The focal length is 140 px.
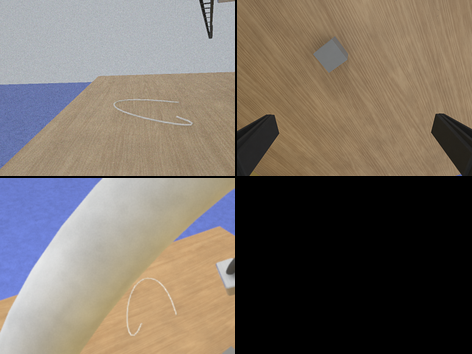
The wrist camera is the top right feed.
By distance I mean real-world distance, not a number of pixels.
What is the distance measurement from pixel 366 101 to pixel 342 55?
0.108 meters

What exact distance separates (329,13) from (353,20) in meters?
0.034

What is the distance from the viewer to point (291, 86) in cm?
25.6

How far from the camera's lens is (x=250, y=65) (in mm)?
239

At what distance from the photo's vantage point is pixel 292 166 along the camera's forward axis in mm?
354

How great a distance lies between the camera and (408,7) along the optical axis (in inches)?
7.99

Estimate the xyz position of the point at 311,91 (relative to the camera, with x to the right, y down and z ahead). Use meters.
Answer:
(-0.077, 0.006, 0.261)

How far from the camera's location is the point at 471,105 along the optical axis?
277mm

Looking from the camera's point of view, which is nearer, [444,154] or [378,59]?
[378,59]

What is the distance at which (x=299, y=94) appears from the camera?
0.866ft

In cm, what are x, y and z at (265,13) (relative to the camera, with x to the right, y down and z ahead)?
(-12.6, -10.5, 20.5)

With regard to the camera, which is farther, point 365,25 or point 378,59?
point 378,59

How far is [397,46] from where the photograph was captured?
22.7 centimetres

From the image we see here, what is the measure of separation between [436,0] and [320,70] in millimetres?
198

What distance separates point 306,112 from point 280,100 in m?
0.052

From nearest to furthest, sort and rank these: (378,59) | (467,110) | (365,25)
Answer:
(365,25), (378,59), (467,110)

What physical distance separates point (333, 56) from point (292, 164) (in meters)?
0.296

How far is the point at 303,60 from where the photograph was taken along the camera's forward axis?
9.27 inches

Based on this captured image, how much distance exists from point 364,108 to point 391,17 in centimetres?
16.2

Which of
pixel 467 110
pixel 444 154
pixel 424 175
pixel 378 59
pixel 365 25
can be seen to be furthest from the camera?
pixel 424 175

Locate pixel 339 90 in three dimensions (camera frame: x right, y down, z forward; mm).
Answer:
(-27, 5, 261)

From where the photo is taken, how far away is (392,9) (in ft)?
0.670
